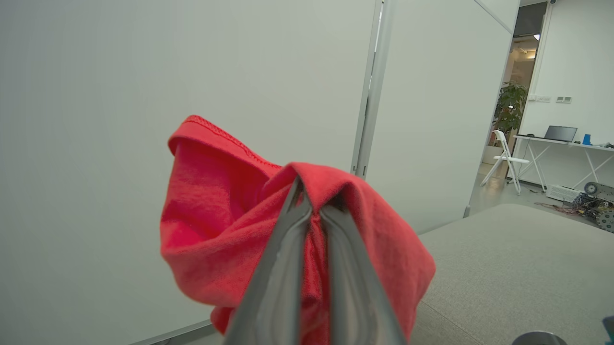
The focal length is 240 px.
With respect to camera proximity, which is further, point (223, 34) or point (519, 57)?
point (519, 57)

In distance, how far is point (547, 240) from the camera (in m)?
0.680

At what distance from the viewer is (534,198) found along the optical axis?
2.926 m

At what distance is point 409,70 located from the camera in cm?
81.9

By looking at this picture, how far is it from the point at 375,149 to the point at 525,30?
4535mm

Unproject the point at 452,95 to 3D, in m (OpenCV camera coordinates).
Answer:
(0.627, -0.301, 0.998)

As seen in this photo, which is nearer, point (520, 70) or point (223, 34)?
point (223, 34)

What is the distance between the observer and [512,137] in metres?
3.658

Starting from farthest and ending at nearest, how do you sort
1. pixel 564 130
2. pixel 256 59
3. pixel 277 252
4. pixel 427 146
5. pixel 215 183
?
pixel 564 130
pixel 427 146
pixel 256 59
pixel 215 183
pixel 277 252

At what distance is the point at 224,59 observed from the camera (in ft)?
1.624

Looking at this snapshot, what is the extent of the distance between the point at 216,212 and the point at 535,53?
493.1cm

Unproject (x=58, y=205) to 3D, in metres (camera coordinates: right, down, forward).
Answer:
(-0.455, 0.076, 0.403)

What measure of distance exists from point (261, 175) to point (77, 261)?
0.567 m

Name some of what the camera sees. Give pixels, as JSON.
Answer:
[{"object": "clothing", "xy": [216, 239]}]

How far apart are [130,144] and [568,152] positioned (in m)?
4.523

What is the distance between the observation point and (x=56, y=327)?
439mm

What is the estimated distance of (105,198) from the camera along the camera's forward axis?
17.39 inches

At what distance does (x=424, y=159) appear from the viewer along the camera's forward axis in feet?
3.318
